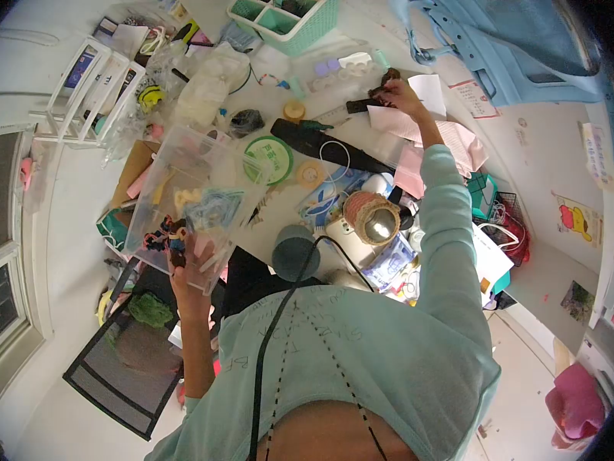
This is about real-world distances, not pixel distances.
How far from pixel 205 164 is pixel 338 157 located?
0.971 ft

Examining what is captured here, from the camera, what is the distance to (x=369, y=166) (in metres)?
0.504

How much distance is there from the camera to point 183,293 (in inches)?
11.95

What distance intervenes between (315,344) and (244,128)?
1.342 feet

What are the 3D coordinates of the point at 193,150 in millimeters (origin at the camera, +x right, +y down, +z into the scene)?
(-255, -183, 469)

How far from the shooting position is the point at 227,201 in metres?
0.313

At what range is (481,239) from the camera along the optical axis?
1.695 feet

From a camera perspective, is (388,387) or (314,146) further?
(314,146)

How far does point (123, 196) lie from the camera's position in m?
0.343

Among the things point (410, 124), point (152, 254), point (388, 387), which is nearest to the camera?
point (388, 387)

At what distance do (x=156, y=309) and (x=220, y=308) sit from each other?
12.63 inches

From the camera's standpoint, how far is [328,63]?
40.5 centimetres

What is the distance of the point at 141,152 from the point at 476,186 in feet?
2.352

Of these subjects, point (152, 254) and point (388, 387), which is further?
point (152, 254)

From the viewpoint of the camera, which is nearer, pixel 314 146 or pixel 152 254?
pixel 152 254

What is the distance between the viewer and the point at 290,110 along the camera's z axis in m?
0.442

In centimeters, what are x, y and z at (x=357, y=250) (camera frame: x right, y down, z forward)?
(12.3, 4.8, 57.0)

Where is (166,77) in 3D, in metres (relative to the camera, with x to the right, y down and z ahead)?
(-0.296, -0.337, 0.363)

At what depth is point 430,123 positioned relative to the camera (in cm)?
35.3

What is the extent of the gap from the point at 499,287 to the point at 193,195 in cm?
83.9

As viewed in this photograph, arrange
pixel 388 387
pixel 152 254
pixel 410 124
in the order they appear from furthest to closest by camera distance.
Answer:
pixel 410 124 > pixel 152 254 > pixel 388 387

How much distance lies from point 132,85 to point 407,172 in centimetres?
65.3

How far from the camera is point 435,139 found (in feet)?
1.166
